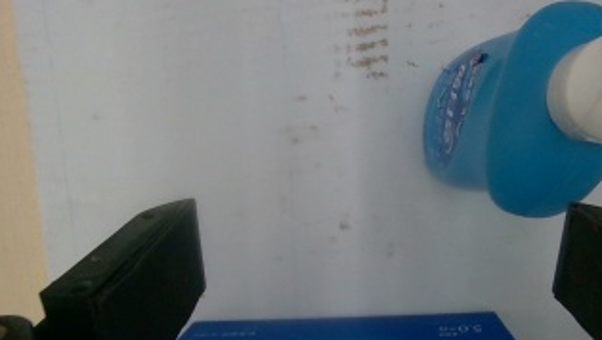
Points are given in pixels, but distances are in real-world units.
The distance of the spot at (52,243) from the spot at (444,25) is about 35.2 centimeters.
The distance of the spot at (490,298) from the spot at (39,92) is about 39.0 centimeters.
The distance of the spot at (172,8) from the spot at (415,170) is about 21.9 centimeters.
The z-distance from the camera to the spot at (52,243) is 35.0 centimeters.
The distance between the lens and the spot at (39,92) is 34.2 centimeters.
The range from the camera to the spot at (381,279) is 32.2 centimeters.
